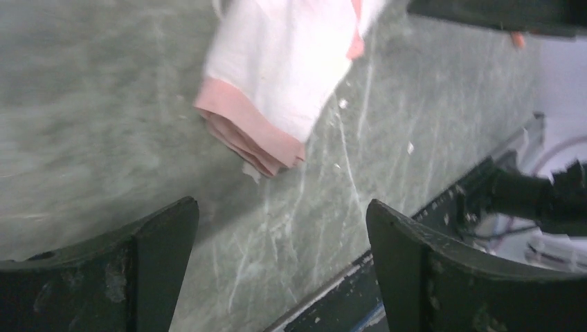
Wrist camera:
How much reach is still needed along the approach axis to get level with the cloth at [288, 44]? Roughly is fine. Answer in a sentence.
The cloth at [288, 44] is 0.08 m ahead.

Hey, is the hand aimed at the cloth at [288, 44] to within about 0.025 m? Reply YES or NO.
NO

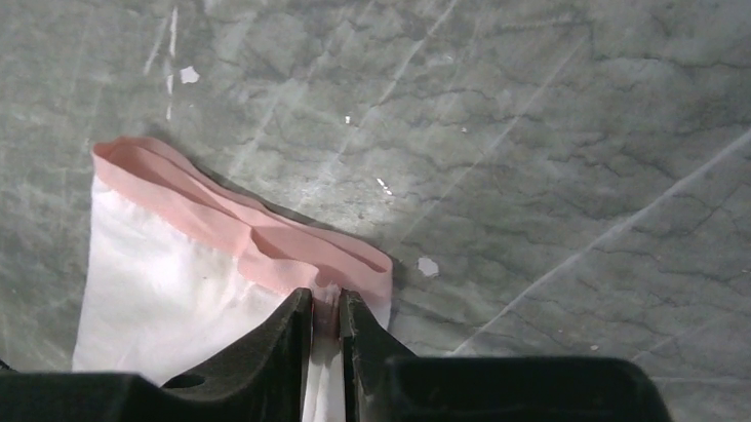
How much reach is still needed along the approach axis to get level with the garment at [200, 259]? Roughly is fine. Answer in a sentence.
The garment at [200, 259] is 0.03 m ahead.

